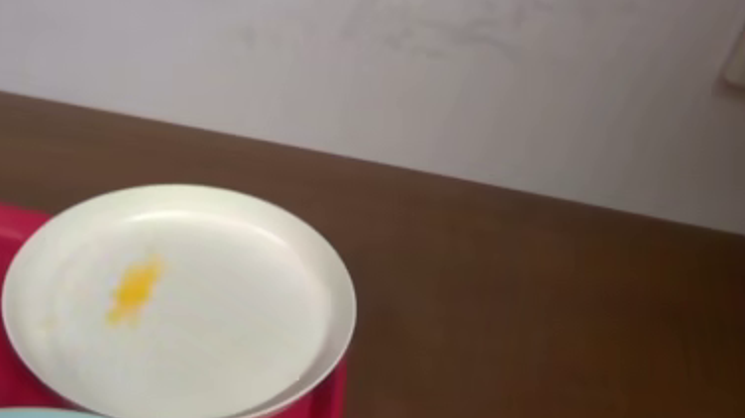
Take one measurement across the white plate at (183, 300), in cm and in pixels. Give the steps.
Real size: about 18.4 cm
Edges: (2, 310), (353, 310)
Apparent size = 353 - 2 = 351 px
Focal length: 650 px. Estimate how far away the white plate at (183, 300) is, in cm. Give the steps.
Depth = focal length * real size / apparent size = 650 * 18.4 / 351 = 34.1 cm
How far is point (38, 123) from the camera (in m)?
0.573
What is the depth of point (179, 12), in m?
0.573
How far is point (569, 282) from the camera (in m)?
0.490
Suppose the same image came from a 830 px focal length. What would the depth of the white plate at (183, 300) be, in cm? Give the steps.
Depth = focal length * real size / apparent size = 830 * 18.4 / 351 = 43.5 cm
